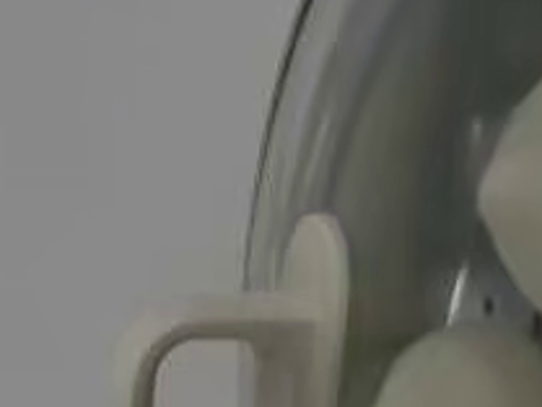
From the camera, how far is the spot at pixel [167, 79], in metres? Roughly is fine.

0.46m or so.

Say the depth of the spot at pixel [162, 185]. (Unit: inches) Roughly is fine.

Somewhere near 18in.

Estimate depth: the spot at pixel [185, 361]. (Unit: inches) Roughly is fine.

I'd say 19in.

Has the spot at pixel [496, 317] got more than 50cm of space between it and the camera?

No

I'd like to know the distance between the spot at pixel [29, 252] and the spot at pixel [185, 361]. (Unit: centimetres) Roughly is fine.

roughly 11cm

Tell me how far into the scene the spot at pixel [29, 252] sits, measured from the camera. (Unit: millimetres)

Its depth is about 449mm.

